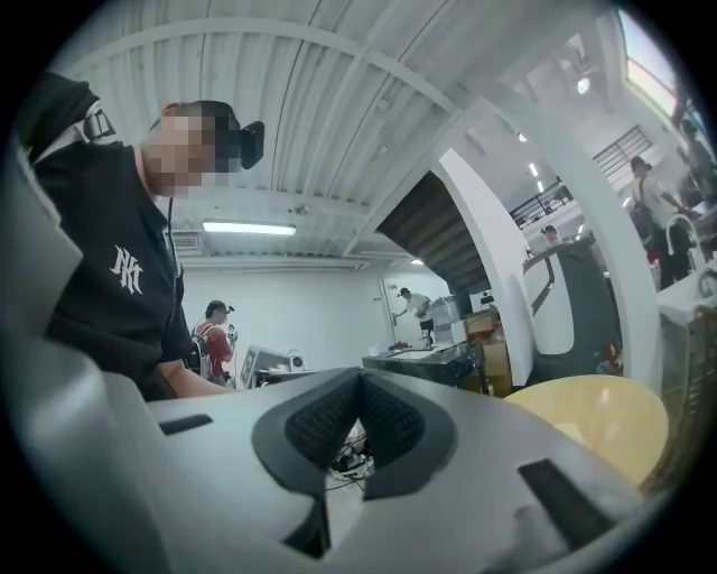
Please tell me the depth of the surface at 387,283 as seen from the camera. Tell me briefly.
Depth: 4.22 m.
Please tell me the depth of the surface at 236,308 as seen from the camera. Tell me briefly.
Depth: 2.69 m.
Please tell me the depth of the surface at 388,295 as seen from the camera. Tell me briefly.
Depth: 4.11 m.
Please tell me the depth of the surface at 480,249 as seen from the camera. Tell me briefly.
Depth: 1.20 m.
Please tell me the depth of the surface at 342,258 as seen from the camera. Tell me briefly.
Depth: 3.48 m.
Please tell me the depth of the surface at 480,318 as seen from the camera. Tell me briefly.
Depth: 1.60 m.
